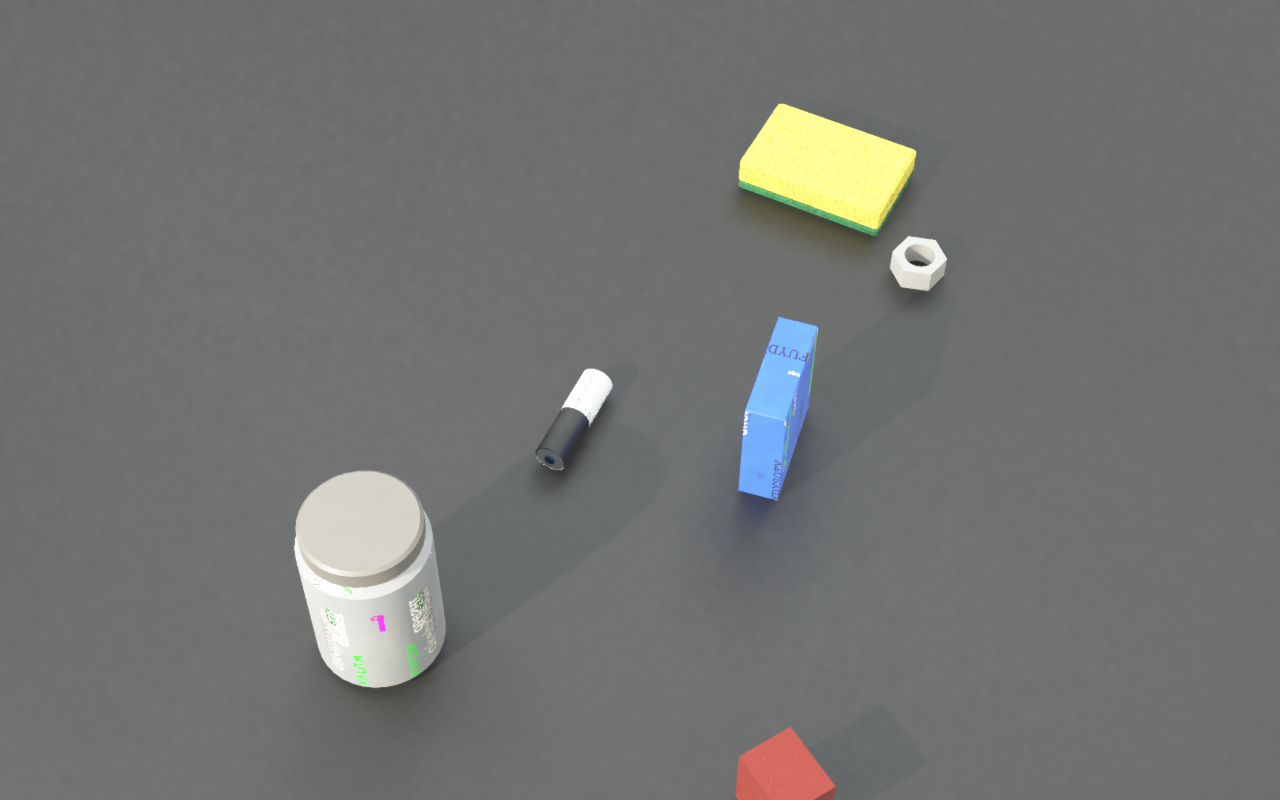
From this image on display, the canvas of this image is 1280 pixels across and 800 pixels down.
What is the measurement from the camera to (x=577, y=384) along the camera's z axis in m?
1.21

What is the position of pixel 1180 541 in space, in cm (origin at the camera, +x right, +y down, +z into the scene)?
(33.3, 8.7, 115.7)

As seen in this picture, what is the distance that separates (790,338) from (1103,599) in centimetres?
24.5

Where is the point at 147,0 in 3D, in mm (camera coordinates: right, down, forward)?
(-382, -310, 1458)

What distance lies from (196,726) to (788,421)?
387 millimetres

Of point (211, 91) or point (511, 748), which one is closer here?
point (511, 748)

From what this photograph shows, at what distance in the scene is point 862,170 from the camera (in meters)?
1.31

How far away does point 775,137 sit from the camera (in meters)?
1.33

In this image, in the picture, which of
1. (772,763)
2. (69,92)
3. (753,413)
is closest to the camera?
(772,763)

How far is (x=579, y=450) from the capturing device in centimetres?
119.6

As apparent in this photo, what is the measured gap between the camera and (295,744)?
1.07 metres

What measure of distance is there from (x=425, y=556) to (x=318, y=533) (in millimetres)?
59

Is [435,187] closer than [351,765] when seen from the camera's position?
No

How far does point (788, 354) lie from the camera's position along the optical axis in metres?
1.14

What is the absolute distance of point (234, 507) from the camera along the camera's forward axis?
1168 mm

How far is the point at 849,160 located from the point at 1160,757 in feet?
1.55

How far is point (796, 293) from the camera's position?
1278mm

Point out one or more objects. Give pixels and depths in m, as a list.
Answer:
- jar (370, 578): 0.999 m
- sponge (827, 169): 1.315 m
